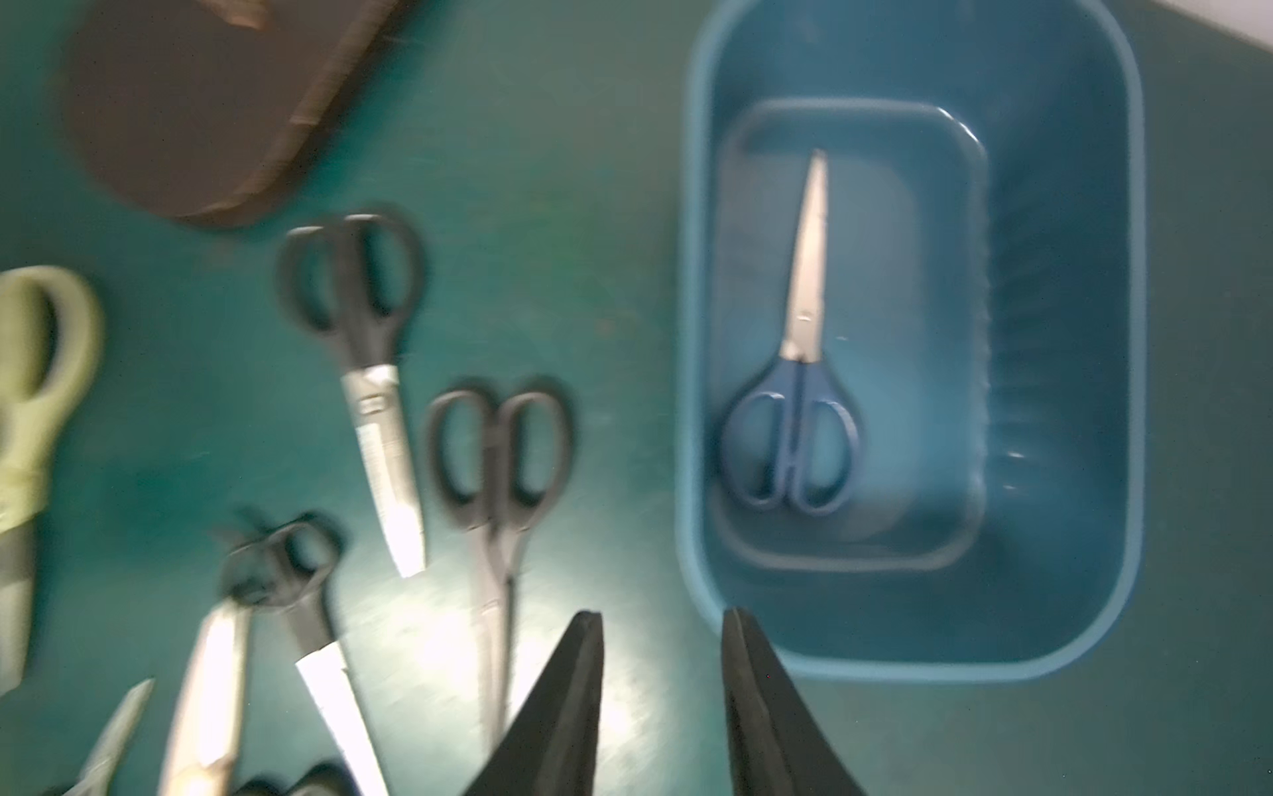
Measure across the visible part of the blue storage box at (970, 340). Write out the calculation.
True size ≈ 16.7 cm
Edge pixels: (680, 337), (1143, 342)
Size in pixels = sqrt((1143 - 680)^2 + (342 - 337)^2) = 463 px
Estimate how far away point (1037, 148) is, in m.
0.193
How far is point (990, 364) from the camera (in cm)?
21.8
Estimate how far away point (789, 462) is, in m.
0.216
